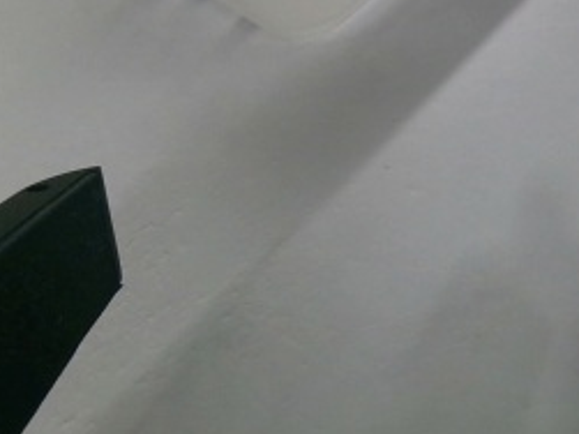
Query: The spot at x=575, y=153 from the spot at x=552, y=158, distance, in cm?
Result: 0.6 centimeters
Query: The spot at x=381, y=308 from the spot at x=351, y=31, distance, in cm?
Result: 8.8 centimeters
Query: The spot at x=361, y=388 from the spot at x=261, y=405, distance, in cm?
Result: 2.2 centimeters
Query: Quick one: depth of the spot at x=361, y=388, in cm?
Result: 11.0 centimeters
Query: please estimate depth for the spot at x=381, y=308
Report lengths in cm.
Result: 11.6 centimeters
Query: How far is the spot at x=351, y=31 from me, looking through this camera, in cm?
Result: 15.4 centimeters
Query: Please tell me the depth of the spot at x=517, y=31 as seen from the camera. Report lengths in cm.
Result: 14.2 centimeters
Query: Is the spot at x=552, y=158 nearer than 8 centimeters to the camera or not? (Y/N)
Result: N
